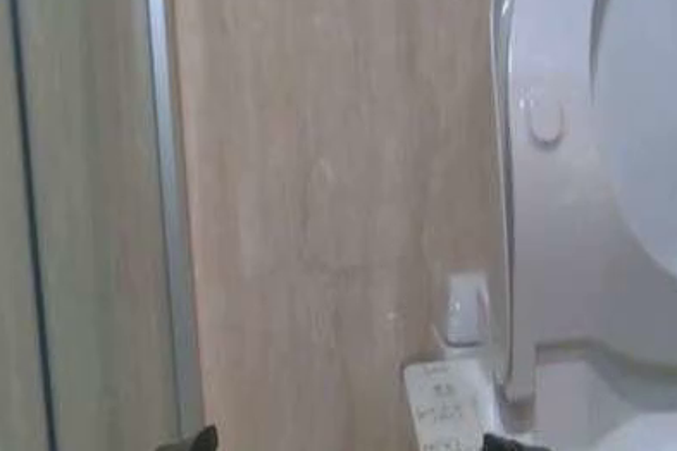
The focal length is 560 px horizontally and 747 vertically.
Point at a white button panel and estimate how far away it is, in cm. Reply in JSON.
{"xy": [447, 443], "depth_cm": 51.7}
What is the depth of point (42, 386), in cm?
51.7
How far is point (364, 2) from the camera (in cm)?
84.8
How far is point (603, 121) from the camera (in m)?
0.570
